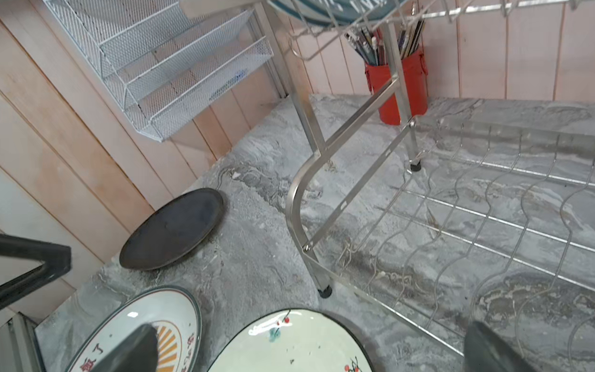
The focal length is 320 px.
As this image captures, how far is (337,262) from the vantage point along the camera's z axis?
0.426 m

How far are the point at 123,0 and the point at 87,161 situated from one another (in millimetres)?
301

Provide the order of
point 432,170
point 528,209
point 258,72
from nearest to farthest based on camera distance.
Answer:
point 528,209, point 432,170, point 258,72

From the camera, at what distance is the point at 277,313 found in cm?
38.3

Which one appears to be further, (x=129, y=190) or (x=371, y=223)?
(x=129, y=190)

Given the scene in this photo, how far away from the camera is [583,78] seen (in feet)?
1.489

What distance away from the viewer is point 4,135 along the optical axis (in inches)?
21.73

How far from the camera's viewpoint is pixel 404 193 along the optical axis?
465mm

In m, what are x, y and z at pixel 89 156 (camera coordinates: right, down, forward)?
(-0.409, -0.057, 0.645)

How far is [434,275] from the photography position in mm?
363

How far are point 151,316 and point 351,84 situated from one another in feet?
1.952

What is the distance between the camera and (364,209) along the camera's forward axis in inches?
18.68

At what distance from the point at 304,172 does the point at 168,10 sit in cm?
41.5

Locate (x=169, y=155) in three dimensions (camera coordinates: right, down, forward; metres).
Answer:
(-0.297, -0.069, 0.753)

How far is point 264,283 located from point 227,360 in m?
0.100

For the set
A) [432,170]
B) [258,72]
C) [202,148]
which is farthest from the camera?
[258,72]

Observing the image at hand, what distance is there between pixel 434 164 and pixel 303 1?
1.166 feet

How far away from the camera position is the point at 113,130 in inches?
26.05

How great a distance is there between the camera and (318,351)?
0.346m

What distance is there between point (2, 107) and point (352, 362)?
652mm

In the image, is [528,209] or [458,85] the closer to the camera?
[528,209]

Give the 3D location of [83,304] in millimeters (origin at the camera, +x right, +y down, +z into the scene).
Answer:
(-356, 183, 565)

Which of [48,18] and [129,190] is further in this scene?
[129,190]
